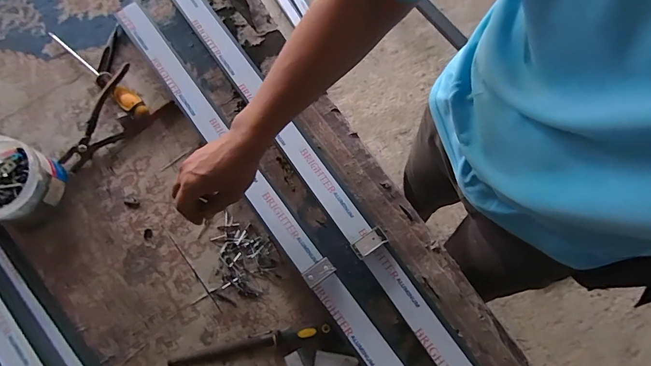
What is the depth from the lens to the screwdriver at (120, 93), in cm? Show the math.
Edge pixels: (50, 31), (138, 117)
True size across the view ≈ 21.1 cm
Size in pixels = √((138 − 50)² + (117 − 31)²) = 123 px
Focal length ≈ 370 px
Distance from the camera = focal length × true size / size in pixels = 370 × 21.1 / 123 = 63.5 cm
